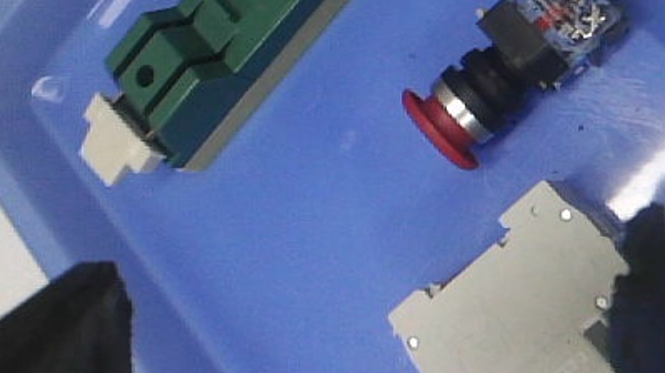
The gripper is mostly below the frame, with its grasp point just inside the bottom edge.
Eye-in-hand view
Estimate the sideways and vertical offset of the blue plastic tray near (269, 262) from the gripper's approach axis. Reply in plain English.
Move the gripper 3.7 centimetres left and 9.6 centimetres down.
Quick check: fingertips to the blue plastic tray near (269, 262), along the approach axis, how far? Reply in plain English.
That'd be 19.4 centimetres.
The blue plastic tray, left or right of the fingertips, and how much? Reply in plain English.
It's 3.7 centimetres left.
